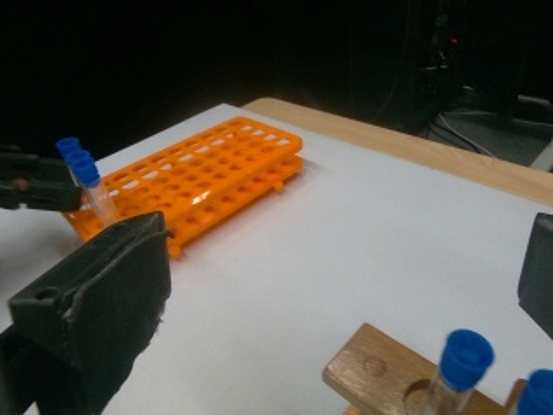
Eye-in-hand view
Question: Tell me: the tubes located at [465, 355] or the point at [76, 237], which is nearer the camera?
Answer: tubes located at [465, 355]

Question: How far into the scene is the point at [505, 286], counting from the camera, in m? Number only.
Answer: 0.289

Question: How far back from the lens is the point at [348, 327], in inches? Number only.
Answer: 11.1

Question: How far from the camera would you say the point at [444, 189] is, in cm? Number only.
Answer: 39.9

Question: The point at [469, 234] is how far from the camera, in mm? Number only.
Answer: 341

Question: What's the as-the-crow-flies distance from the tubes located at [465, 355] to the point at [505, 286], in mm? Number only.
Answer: 203

